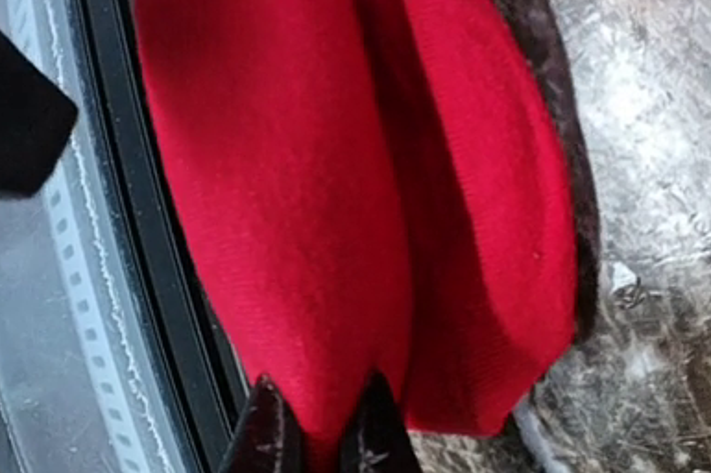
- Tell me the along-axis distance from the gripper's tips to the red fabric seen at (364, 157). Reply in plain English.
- Ignoring sideways offset, the red fabric seen at (364, 157) is ahead of the fingertips along the gripper's axis by 0.6 inches.
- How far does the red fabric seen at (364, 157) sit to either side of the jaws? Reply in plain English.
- The left/right gap between the gripper fingers and the red fabric seen at (364, 157) measures 0.2 inches right.
